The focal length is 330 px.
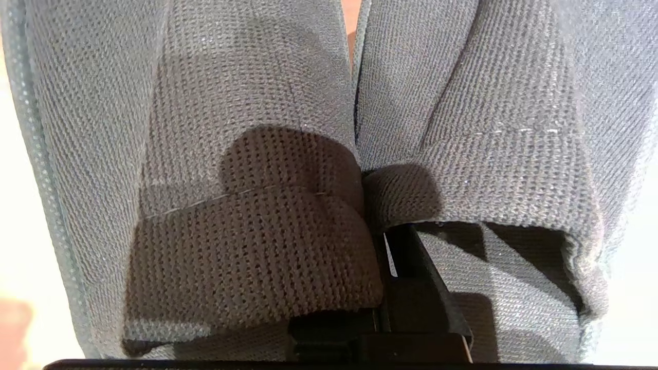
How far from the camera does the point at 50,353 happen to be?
459mm

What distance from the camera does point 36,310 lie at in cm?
46.8

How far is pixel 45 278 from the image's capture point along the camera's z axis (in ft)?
1.522
